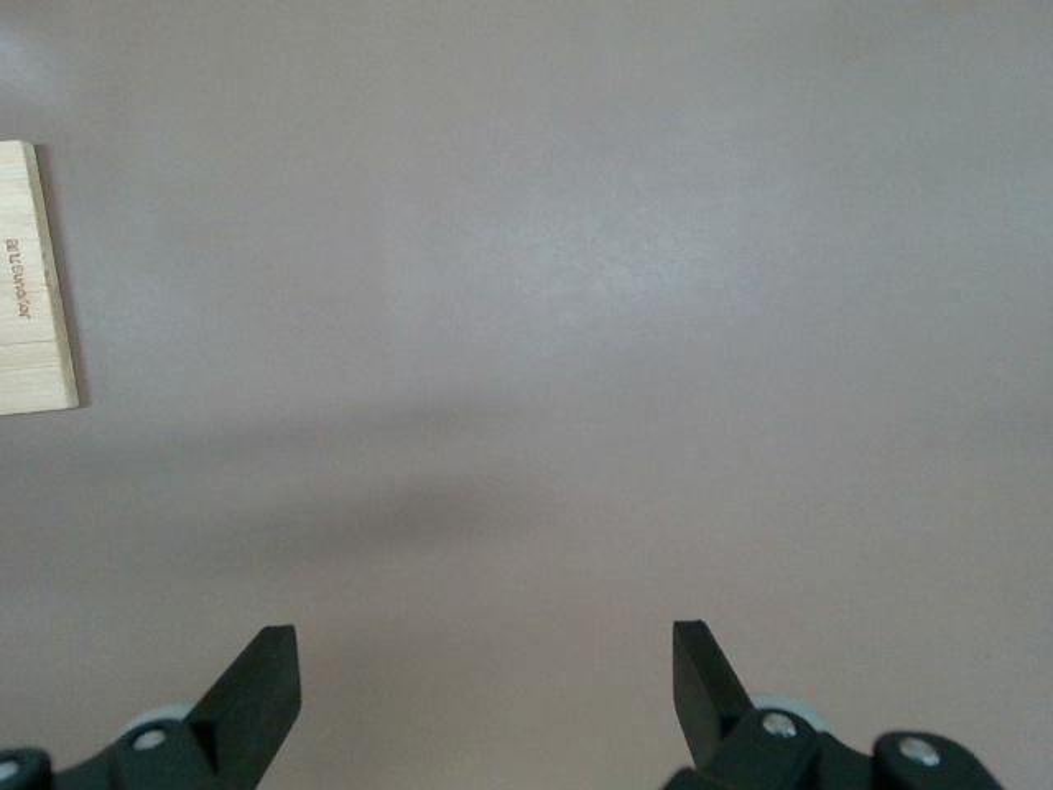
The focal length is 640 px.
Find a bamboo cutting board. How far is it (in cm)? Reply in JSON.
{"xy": [38, 382], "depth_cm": 56.9}
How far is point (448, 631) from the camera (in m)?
0.63
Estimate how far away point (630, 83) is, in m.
0.57
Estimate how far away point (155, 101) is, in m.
0.56
